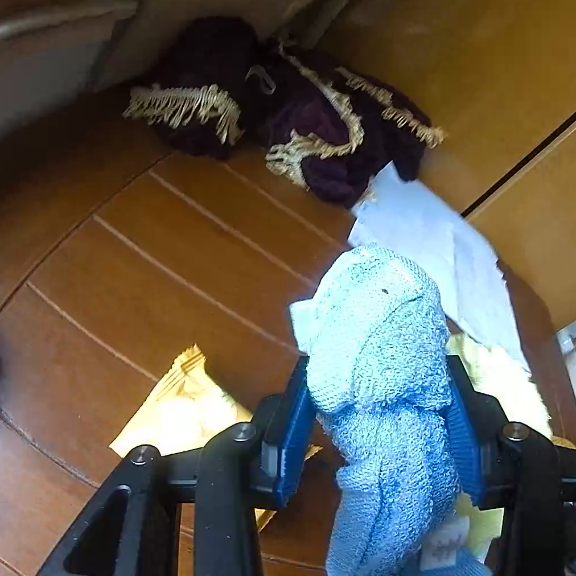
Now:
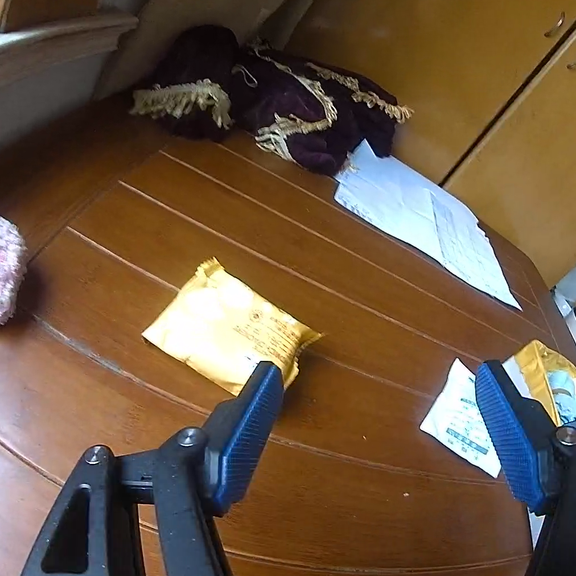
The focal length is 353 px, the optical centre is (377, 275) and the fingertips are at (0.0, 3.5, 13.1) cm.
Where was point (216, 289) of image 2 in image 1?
[193, 401]
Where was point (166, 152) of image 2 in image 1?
[156, 173]
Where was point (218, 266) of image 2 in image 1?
[198, 358]
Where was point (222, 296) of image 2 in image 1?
[199, 412]
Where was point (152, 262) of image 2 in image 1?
[125, 339]
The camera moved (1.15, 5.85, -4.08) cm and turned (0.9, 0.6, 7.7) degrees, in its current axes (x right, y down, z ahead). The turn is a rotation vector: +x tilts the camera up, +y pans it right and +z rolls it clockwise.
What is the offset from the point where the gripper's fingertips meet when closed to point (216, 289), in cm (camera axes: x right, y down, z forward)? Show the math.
Same point in image 1: (193, 401)
Lens distortion: too large to triangulate
Estimated depth ≈ 16.9 cm
Right of the camera ≈ -8.3 cm
Down from the camera ≈ 0.8 cm
From the fingertips = (right, down, depth) - fingertips = (-8.3, 0.8, 16.9) - (0.0, 3.5, 13.1) = (-8.3, -2.7, 3.8) cm
Would closing now pinch that exact spot? no
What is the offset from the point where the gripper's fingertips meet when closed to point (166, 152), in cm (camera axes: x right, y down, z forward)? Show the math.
Same point in image 1: (156, 173)
Lens distortion: too large to triangulate
Estimated depth ≈ 25.3 cm
Right of the camera ≈ -18.3 cm
Down from the camera ≈ -10.7 cm
From the fingertips = (right, down, depth) - fingertips = (-18.3, -10.7, 25.3) - (0.0, 3.5, 13.1) = (-18.3, -14.2, 12.2) cm
Would closing now pinch that exact spot? no
